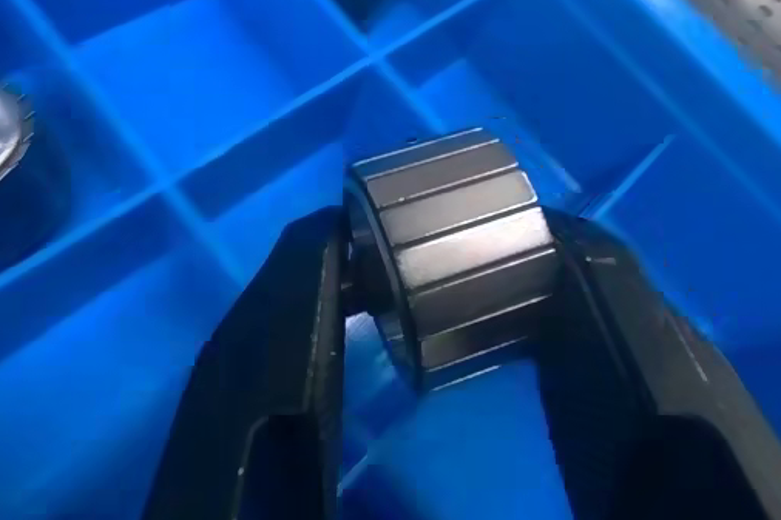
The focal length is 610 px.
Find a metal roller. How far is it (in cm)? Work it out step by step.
Location: (454, 253)
Edges: (413, 146), (486, 354)
Size in the image = sqrt((486 - 413)^2 + (354 - 146)^2) = 220 px
Physical size ≈ 2.9 cm
Distance from the camera = focal length * physical size / size in the image = 610 * 2.9 / 220 = 8.0 cm
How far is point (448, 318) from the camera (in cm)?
7.4
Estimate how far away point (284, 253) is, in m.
0.080
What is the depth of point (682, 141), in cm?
13.7
